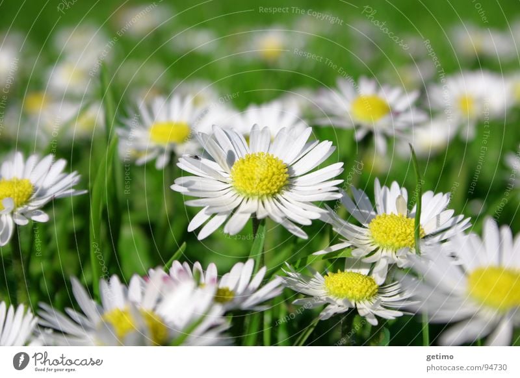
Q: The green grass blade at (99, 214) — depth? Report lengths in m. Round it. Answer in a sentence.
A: By my estimate, the green grass blade at (99, 214) is 0.12 metres from the camera.
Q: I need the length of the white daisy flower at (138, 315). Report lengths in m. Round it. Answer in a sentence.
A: The physical length of the white daisy flower at (138, 315) comes to roughly 0.02 metres.
